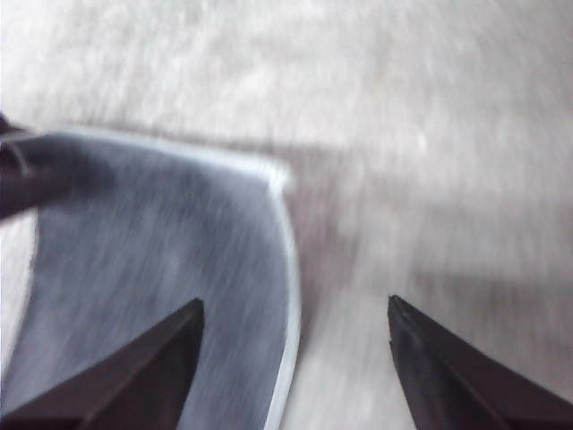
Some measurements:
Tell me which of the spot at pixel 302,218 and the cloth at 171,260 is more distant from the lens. I think the cloth at 171,260.
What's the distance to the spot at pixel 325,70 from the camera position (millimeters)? Its depth is about 177 millimeters.
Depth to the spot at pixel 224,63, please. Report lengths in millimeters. Around 220 millimeters.
